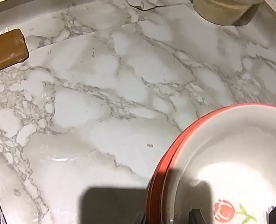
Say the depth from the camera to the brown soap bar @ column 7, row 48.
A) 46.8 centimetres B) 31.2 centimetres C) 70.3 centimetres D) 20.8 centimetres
B
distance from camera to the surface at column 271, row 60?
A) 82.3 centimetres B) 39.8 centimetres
B
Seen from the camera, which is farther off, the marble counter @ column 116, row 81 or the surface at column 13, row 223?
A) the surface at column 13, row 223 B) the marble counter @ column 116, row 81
B
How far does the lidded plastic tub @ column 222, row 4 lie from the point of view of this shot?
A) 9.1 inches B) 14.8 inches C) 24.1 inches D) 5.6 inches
B
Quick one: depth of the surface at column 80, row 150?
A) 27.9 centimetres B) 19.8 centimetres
A
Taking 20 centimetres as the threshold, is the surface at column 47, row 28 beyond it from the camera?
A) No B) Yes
B
